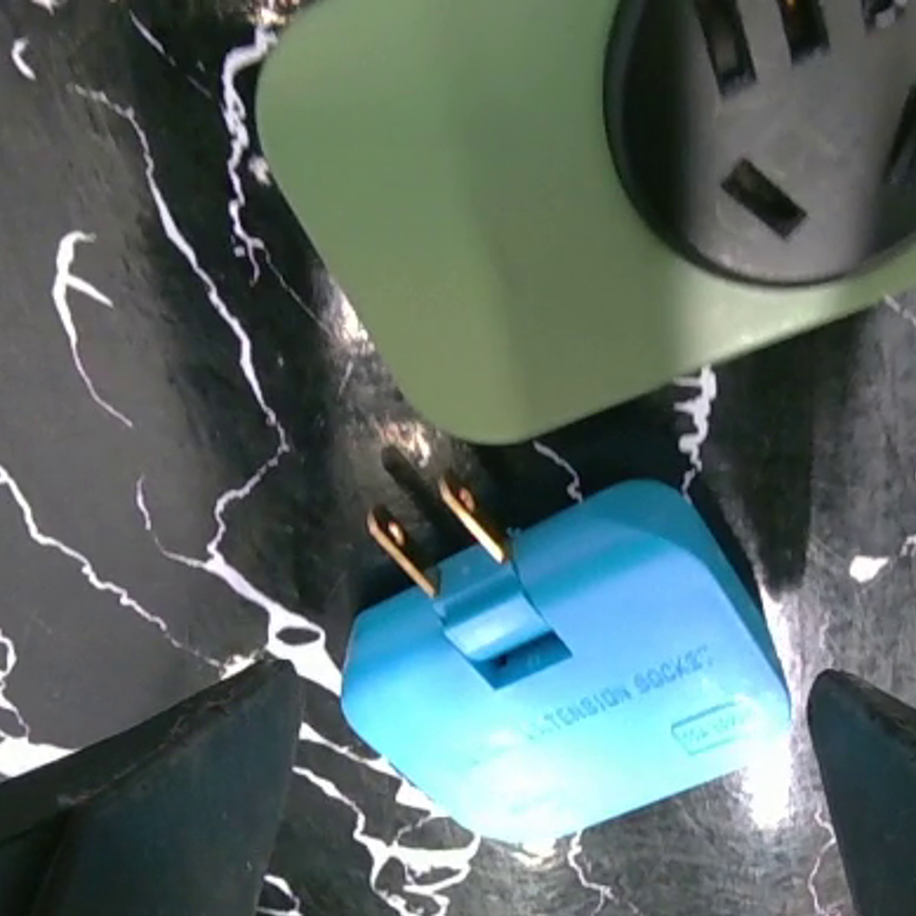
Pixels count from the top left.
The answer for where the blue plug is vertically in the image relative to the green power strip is down.
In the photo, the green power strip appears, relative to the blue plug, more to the left.
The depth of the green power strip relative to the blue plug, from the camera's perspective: closer.
